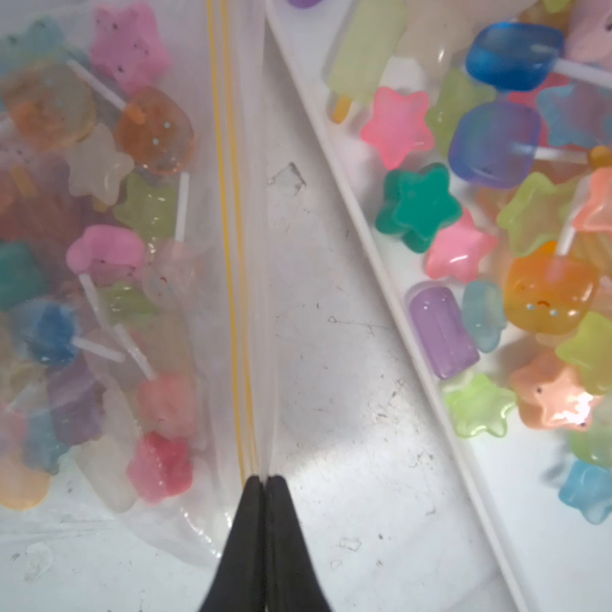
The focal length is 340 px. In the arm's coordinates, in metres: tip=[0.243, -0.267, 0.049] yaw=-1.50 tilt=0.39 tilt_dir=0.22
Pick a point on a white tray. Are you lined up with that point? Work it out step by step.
White tray: at (571, 564)
Where the gripper would land: (275, 441)
Gap right in the image ≈ 0.105 m
Gap up in the image ≈ -0.040 m
Image right, in the arm's axes = (cos(yaw), sin(yaw)) = (cos(-1.50), sin(-1.50)) = (0.071, -0.997)
Image up, in the arm's axes = (-sin(yaw), cos(yaw)) = (0.997, 0.071)
Move = gap right · image right + gap up · image up = 0.105 · (0.071, -0.997) + (-0.040) · (0.997, 0.071) = (-0.032, -0.108) m
Goal = tip + move = (0.243, -0.267) + (-0.032, -0.108) = (0.211, -0.375) m
Distance to move = √((-0.032)² + (-0.108)²) = 0.113 m
Lined up (within 0.02 m)? 0.113 ≥ 0.02, so no
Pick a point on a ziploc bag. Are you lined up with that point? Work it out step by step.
Ziploc bag: at (30, 381)
Where the gripper would land: (275, 441)
Gap right in the image ≈ -0.085 m
Gap up in the image ≈ 0.023 m
Image right, in the arm's axes = (cos(yaw), sin(yaw)) = (cos(-1.50), sin(-1.50)) = (0.071, -0.997)
Image up, in the arm's axes = (-sin(yaw), cos(yaw)) = (0.997, 0.071)
Move = gap right · image right + gap up · image up = -0.085 · (0.071, -0.997) + 0.023 · (0.997, 0.071) = (0.017, 0.086) m
Goal = tip + move = (0.243, -0.267) + (0.017, 0.086) = (0.260, -0.181) m
Distance to move = √(0.017² + 0.086²) = 0.088 m
Lined up (within 0.02 m)? 0.088 ≥ 0.02, so no
